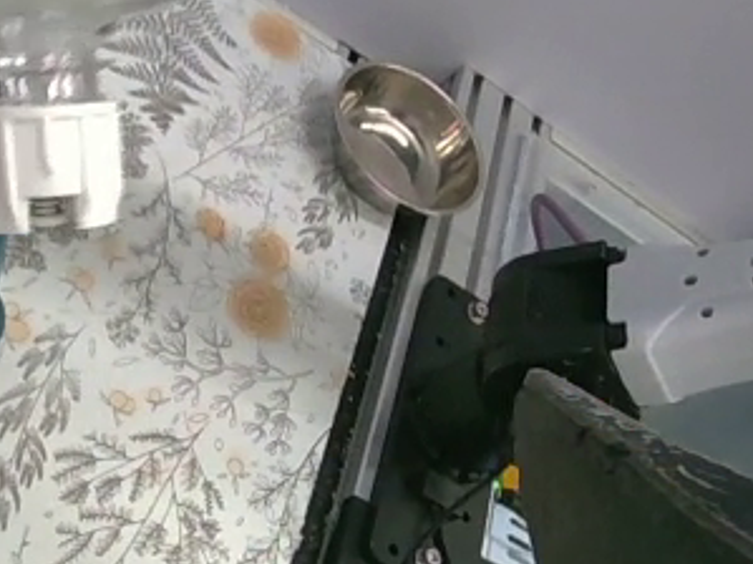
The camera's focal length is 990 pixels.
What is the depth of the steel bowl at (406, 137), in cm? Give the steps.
True size ≈ 9.7 cm
Opposite edges: (406, 69), (406, 207)
Apparent size = 207 − 69 = 138 px
Distance from the camera = focal length × true size / apparent size = 990 × 9.7 / 138 = 69.6 cm
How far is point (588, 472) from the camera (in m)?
0.116
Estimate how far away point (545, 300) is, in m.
0.477
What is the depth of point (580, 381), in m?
0.460
